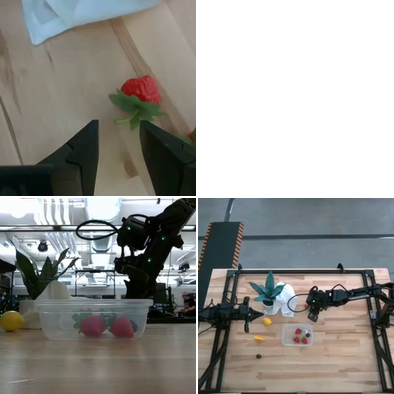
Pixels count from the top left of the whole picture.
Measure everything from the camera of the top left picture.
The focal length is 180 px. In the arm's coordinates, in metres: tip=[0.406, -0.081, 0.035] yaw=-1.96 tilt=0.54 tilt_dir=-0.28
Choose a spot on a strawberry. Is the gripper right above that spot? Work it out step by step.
Strawberry: at (140, 91)
Where the gripper would land: (123, 128)
Gap right in the picture ≈ 0.013 m
Gap up in the picture ≈ 0.026 m
Picture right, in the arm's axes = (cos(yaw), sin(yaw)) = (cos(-1.96), sin(-1.96)) = (-0.379, -0.925)
Picture up, in the arm's axes = (-sin(yaw), cos(yaw)) = (0.925, -0.379)
Move = gap right × picture right + gap up × picture up = 0.013 × (-0.379, -0.925) + 0.026 × (0.925, -0.379) = (0.019, -0.022) m
Target = tip + move = (0.406, -0.081) + (0.019, -0.022) = (0.425, -0.103) m
Length of the move = √(0.019² + (-0.022)²) = 0.029 m
Lined up (within 0.02 m)? 0.029 ≥ 0.02, so no
